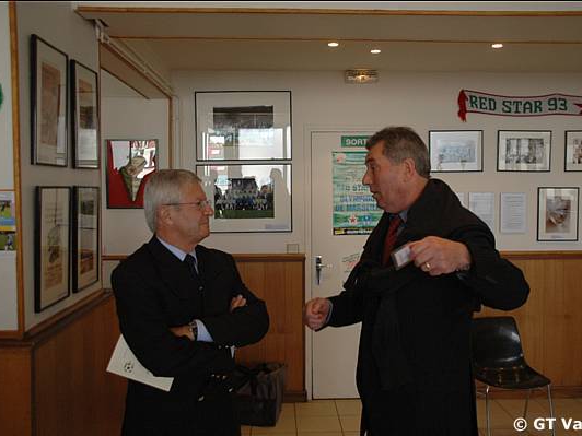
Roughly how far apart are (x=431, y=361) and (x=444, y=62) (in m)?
3.15

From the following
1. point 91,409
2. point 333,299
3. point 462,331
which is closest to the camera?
point 462,331

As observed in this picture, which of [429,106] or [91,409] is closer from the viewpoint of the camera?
[91,409]

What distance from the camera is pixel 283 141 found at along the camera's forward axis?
4.89 m

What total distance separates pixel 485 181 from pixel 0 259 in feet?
12.8

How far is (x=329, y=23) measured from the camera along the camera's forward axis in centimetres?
296

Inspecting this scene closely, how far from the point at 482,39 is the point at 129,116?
9.66 feet

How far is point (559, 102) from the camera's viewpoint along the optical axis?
4.93 meters

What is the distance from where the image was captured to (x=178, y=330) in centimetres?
199

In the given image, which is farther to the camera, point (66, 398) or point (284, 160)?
point (284, 160)

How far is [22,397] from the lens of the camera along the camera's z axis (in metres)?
2.14

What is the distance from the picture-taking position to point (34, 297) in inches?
89.6

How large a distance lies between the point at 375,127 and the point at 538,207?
5.05ft

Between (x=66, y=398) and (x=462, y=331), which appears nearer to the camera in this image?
(x=462, y=331)

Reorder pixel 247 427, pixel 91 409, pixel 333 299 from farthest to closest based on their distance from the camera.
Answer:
pixel 247 427
pixel 91 409
pixel 333 299

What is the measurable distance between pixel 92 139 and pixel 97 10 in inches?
23.6

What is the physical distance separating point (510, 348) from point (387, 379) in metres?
2.54

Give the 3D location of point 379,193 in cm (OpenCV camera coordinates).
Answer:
(31, -9, 208)

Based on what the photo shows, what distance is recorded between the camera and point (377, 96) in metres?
4.89

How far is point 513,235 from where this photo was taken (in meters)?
4.96

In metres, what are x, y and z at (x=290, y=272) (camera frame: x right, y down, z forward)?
(0.00, 0.44, 4.79)

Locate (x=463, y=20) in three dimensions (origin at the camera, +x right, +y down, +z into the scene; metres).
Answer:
(0.85, -0.98, 2.91)

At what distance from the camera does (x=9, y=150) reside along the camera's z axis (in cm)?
213
